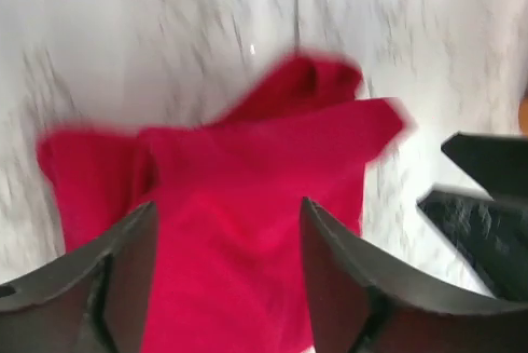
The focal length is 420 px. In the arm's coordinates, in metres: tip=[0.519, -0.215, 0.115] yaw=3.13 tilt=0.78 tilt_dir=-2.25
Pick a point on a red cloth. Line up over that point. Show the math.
Red cloth: at (228, 180)
Spot straight below the gripper: (161, 163)
Gap right in the picture: about 0.031 m
Gap up in the picture: about -0.012 m
Picture right, in the arm's axes = (cos(yaw), sin(yaw)) = (cos(3.13), sin(3.13)) = (-1.000, 0.012)
Picture up, in the arm's axes = (-sin(yaw), cos(yaw)) = (-0.012, -1.000)
Move = gap right * picture right + gap up * picture up = 0.031 * (-1.000, 0.012) + (-0.012) * (-0.012, -1.000) = (-0.031, 0.012) m
New position = tip + move = (0.519, -0.215) + (-0.031, 0.012) = (0.488, -0.203) m
Length of the move = sqrt((-0.031)^2 + 0.012^2) = 0.033 m
Lined up before the move (within 0.02 m)? 0.033 >= 0.02, so no
